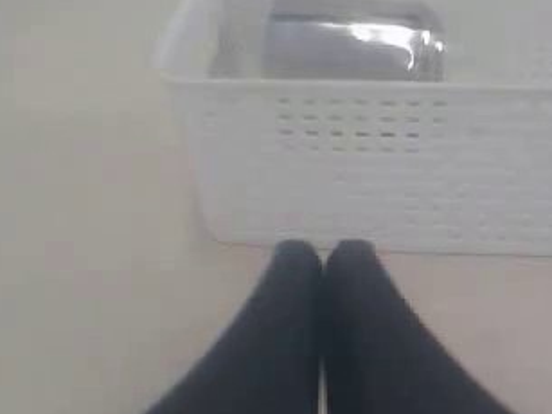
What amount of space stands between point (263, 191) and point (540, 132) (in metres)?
0.116

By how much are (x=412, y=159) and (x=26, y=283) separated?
17.2 cm

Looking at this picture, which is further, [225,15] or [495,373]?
[225,15]

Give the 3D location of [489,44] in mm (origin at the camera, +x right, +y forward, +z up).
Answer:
(117, 470, 88)

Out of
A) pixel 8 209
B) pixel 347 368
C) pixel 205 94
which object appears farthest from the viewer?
pixel 8 209

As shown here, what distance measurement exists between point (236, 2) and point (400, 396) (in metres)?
0.403

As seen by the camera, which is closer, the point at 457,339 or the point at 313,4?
the point at 457,339

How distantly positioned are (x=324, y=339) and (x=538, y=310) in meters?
0.285

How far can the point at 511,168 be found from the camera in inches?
13.62

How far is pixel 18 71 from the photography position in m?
0.524

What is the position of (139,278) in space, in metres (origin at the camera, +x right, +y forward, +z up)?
(-0.058, 0.388, -0.029)

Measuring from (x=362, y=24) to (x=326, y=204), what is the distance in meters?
0.108

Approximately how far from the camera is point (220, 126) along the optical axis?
34.4cm

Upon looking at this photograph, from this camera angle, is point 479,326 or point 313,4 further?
point 313,4

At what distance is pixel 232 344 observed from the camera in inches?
3.52

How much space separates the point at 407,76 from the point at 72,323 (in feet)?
0.625

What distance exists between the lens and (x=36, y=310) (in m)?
0.378

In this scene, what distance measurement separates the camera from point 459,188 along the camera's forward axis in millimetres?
359

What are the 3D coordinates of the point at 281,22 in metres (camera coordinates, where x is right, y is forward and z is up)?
(0.002, 0.438, 0.092)

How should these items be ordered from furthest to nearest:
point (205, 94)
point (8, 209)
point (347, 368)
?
point (8, 209) → point (205, 94) → point (347, 368)

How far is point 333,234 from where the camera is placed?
0.389m

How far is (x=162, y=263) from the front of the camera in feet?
1.292

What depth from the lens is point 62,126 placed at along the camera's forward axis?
478mm
